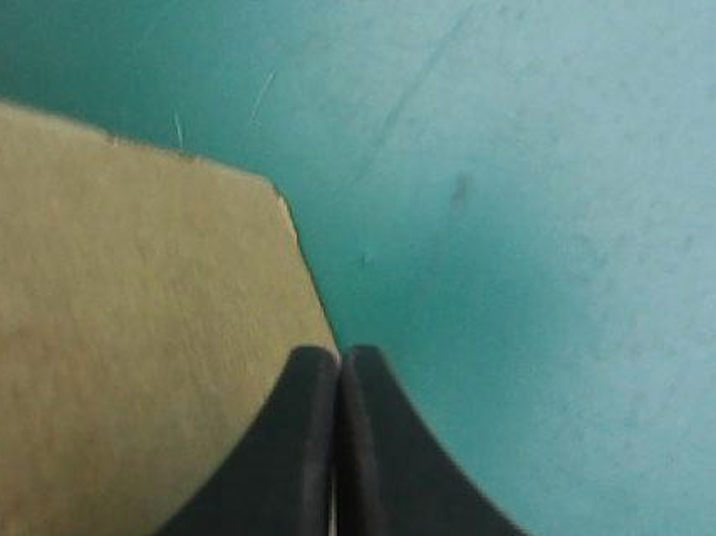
Q1. How much distance separates the camera from the point at 264,446?
A1. 91 mm

Q2. How far are the point at 487,81 and the point at 445,481 from each other?
A2. 190 mm

Q3. Would the point at 445,481 be more than 50 mm from the camera in this shot?
A3. yes

Q4. How far back from the lens is the point at 487,81?
A4. 256 mm

Q5. I'd like the distance from the camera to the point at 666,510.
A5. 262 mm

